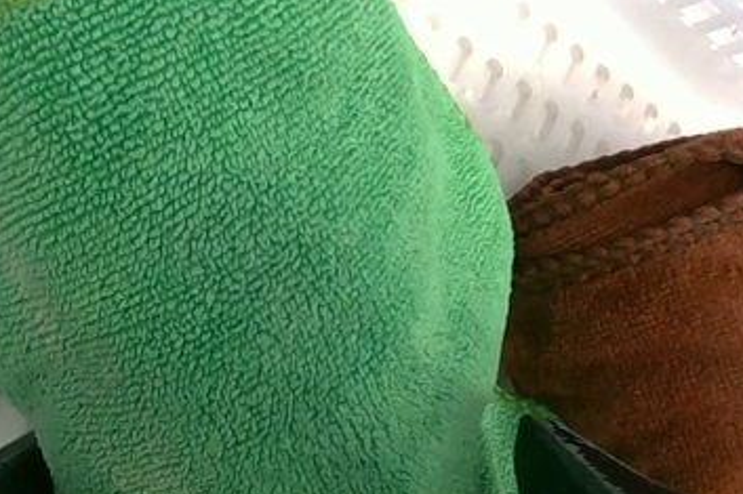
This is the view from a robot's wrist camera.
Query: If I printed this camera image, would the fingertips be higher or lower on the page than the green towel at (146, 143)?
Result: lower
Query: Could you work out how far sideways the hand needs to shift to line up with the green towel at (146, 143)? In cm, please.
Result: left 1.3 cm
